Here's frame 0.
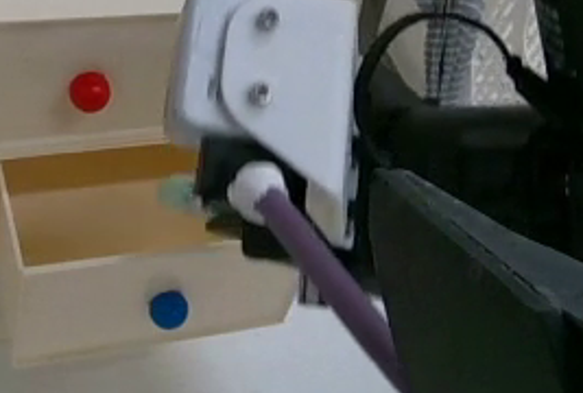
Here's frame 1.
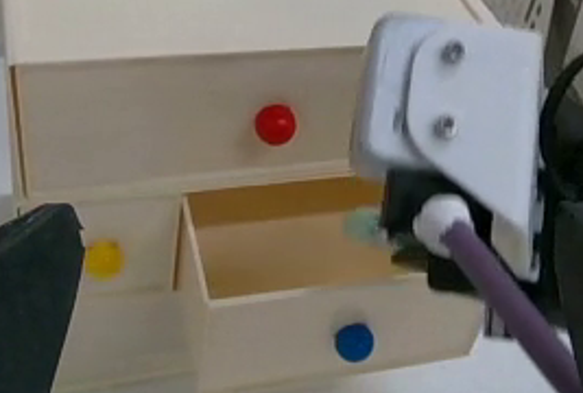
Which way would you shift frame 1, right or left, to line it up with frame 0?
Left.

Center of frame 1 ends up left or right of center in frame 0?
Left.

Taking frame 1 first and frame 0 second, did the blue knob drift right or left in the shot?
Left.

